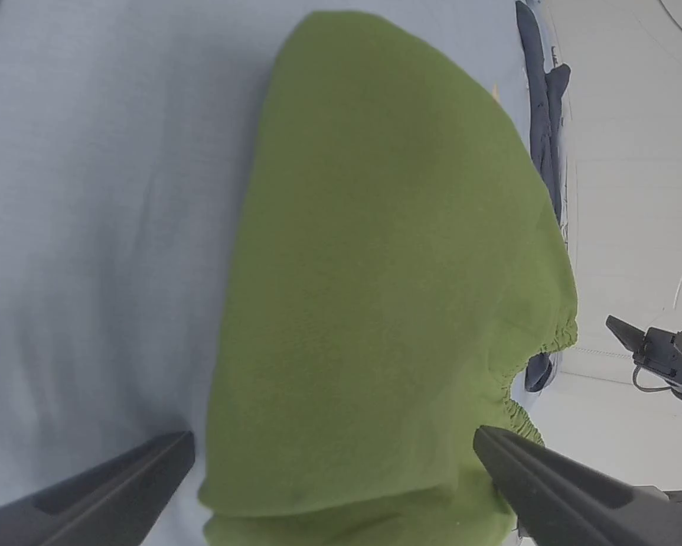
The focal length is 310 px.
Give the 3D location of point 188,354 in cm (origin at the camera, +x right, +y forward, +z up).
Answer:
(-4.3, 7.8, -2.3)

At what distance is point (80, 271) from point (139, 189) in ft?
0.08

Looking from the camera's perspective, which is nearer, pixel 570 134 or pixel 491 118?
pixel 491 118

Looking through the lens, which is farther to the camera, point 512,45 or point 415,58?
point 512,45

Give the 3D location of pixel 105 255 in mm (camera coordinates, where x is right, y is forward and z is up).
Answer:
(-57, 62, 5)

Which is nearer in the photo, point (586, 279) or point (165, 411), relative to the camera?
point (165, 411)

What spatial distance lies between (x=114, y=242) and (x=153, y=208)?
1.3 centimetres

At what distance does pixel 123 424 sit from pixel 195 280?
4.4 centimetres

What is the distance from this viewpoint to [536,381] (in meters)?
0.47

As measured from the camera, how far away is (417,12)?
0.16 meters

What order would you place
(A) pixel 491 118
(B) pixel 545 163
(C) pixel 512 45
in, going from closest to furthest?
(A) pixel 491 118 → (C) pixel 512 45 → (B) pixel 545 163

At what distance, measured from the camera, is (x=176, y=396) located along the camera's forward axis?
76mm

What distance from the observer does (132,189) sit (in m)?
0.07

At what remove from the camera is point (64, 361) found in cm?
5.4

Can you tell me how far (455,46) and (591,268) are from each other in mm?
803

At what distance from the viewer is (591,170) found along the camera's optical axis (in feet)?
2.33

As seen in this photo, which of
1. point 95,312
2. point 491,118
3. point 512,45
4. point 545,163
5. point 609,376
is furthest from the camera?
point 609,376

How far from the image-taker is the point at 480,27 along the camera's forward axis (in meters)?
0.25

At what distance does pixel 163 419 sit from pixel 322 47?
0.11 meters

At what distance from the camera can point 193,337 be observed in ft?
0.26

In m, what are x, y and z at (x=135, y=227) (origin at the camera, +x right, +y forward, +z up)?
(-0.051, 0.067, 0.012)

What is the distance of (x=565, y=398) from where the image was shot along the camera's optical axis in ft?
2.33

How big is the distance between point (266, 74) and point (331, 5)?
57mm
